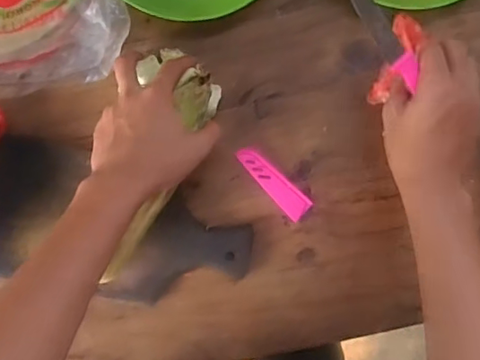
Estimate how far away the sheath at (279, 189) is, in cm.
56.5
